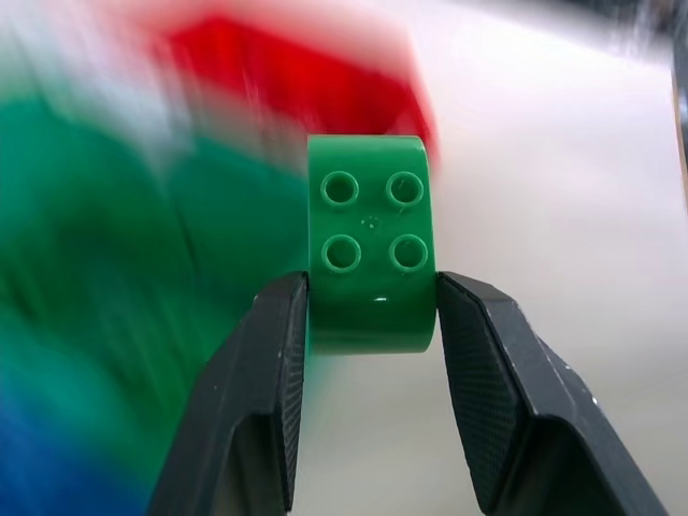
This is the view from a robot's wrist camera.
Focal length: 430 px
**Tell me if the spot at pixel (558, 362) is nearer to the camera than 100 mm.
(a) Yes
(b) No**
(a)

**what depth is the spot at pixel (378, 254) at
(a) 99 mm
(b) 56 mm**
(a)

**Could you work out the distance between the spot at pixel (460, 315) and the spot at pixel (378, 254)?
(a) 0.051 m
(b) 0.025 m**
(b)

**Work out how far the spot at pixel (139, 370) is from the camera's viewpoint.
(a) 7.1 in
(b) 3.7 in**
(a)

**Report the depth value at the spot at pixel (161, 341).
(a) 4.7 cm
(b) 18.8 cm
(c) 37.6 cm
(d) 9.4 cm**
(b)

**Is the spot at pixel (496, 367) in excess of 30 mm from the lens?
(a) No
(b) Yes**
(b)

